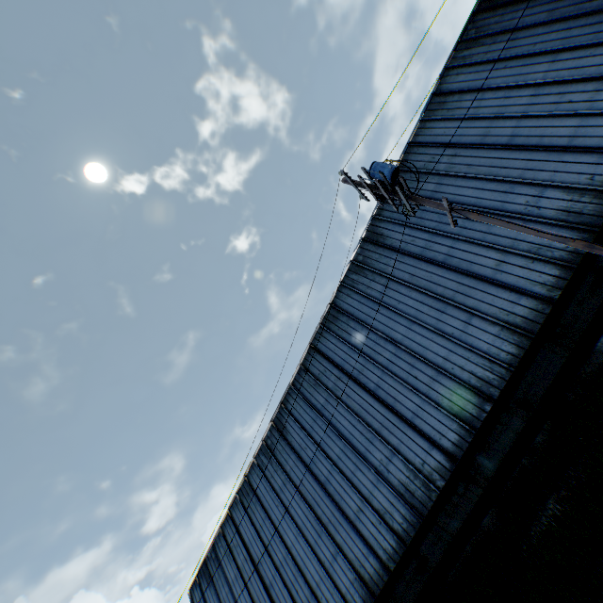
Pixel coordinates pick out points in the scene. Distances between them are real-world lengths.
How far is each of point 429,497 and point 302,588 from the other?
356 inches

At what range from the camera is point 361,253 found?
1773 centimetres

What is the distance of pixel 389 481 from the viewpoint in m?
13.8

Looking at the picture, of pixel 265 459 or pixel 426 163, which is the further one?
pixel 265 459

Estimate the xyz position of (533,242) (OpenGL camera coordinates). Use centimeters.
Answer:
(927, 235, -1203)

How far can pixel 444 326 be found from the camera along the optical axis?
13664mm

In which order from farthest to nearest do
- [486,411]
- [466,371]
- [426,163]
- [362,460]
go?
[426,163]
[362,460]
[466,371]
[486,411]

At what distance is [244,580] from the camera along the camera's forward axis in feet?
60.3

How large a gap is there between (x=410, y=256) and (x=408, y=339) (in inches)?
168

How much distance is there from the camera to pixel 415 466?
43.3ft

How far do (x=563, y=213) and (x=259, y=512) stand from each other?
72.2 ft

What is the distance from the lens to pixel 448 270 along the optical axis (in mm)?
14062

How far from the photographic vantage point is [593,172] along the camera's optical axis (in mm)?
11234

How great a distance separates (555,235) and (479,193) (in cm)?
757

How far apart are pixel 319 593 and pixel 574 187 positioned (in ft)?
70.0

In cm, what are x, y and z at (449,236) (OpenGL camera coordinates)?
(708, 308, -1438)

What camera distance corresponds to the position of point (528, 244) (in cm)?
1215

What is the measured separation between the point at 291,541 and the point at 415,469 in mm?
8903

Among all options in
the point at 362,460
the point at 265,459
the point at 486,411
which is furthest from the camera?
the point at 265,459

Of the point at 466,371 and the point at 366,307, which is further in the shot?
the point at 366,307

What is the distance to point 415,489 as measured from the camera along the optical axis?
1302cm

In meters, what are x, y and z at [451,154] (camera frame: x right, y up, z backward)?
(7.59, 7.40, -15.22)
